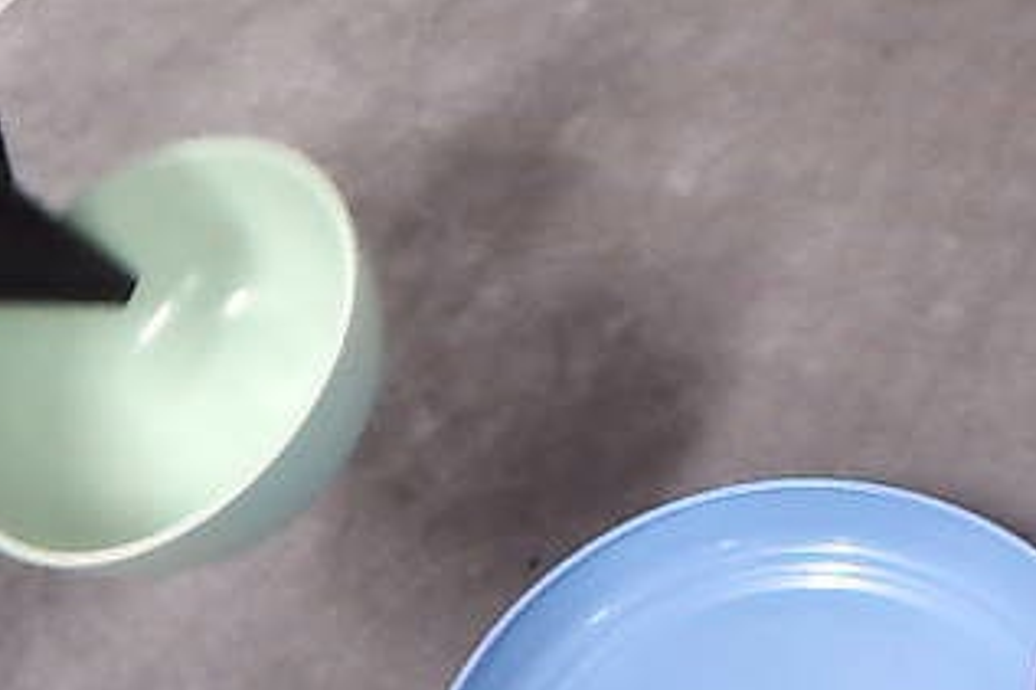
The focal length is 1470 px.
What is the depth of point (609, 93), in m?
0.613
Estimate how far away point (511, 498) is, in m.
0.496
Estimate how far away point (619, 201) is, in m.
0.567
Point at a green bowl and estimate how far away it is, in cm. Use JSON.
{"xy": [151, 433], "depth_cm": 45.8}
